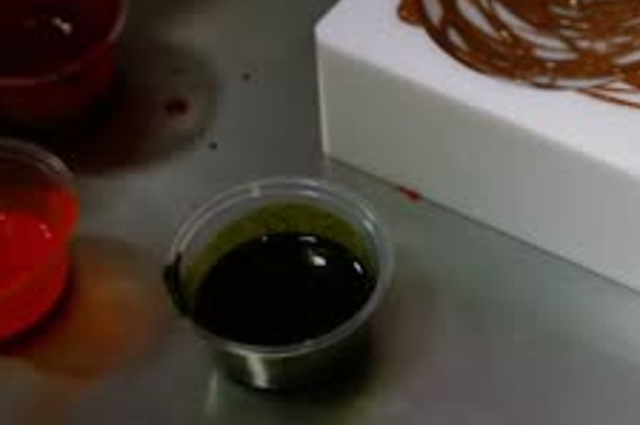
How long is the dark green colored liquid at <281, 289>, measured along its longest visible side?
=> 5 centimetres
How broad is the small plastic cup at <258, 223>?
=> 6 centimetres
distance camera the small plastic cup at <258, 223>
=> 60 centimetres
